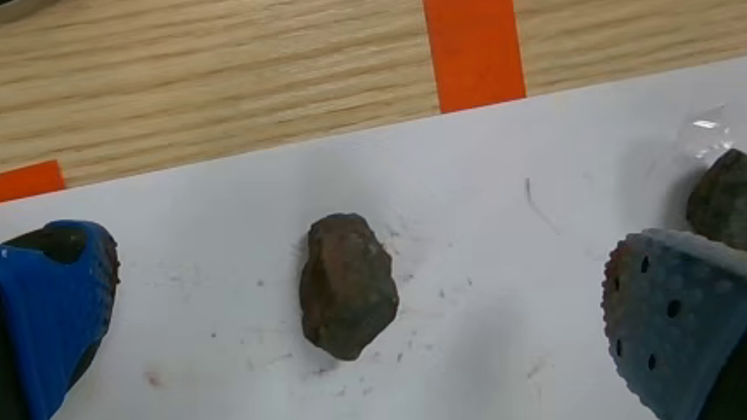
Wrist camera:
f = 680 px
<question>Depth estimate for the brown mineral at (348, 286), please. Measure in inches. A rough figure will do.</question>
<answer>The distance from the camera to the brown mineral at (348, 286) is 5 inches.</answer>
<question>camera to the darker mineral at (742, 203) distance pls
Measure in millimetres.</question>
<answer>The distance between the lens and the darker mineral at (742, 203) is 141 millimetres.</answer>
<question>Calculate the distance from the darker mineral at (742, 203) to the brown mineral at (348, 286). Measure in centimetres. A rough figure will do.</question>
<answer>Measured point to point, the darker mineral at (742, 203) and the brown mineral at (348, 286) are 9 centimetres apart.</answer>
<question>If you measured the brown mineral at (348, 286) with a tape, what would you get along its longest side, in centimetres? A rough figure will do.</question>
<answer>The actual length of the brown mineral at (348, 286) is close to 3 centimetres.</answer>
